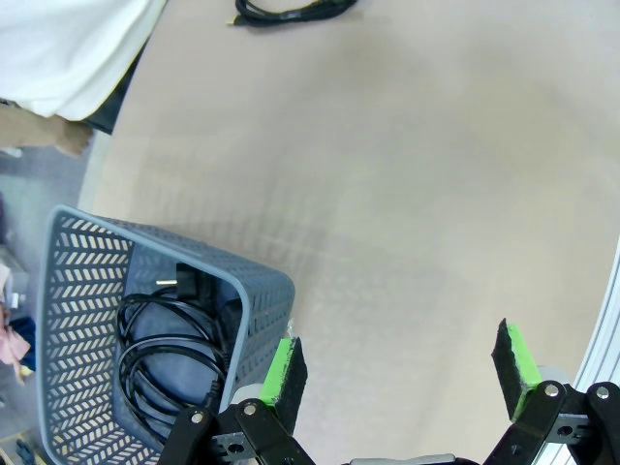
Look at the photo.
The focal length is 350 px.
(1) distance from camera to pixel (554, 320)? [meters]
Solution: I'd estimate 0.27 meters.
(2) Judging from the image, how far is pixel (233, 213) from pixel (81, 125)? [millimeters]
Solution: Looks like 344 millimeters.
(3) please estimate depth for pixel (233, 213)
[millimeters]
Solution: Approximately 348 millimeters.
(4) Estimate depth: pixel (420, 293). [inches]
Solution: Pixel (420, 293) sits about 12 inches away.
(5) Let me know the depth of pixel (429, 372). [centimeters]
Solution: Maybe 30 centimeters.
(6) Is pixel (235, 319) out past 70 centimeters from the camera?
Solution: No
